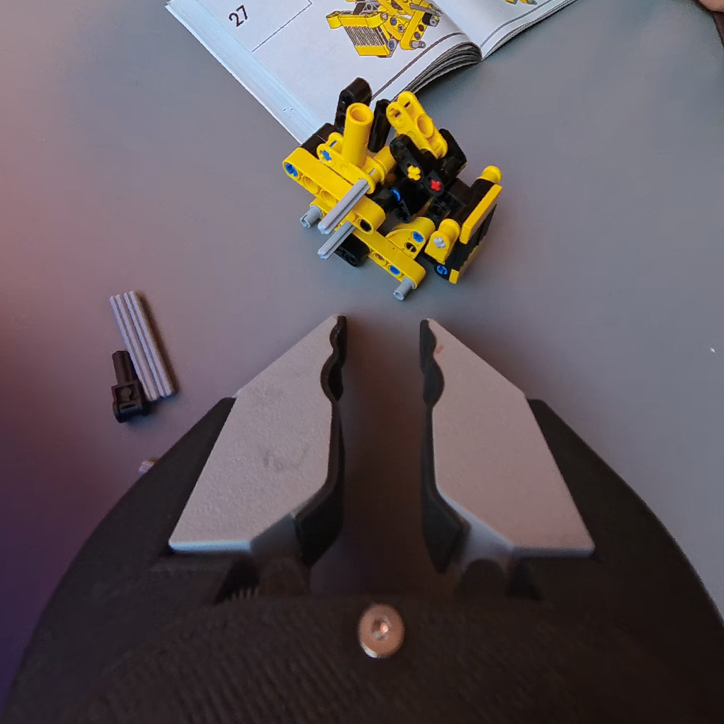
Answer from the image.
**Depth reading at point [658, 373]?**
18.0 centimetres

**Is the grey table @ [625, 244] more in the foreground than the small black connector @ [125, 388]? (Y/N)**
N

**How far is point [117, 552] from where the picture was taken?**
6.5 centimetres

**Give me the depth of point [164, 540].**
6.6 centimetres

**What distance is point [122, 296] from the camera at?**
14.0 centimetres

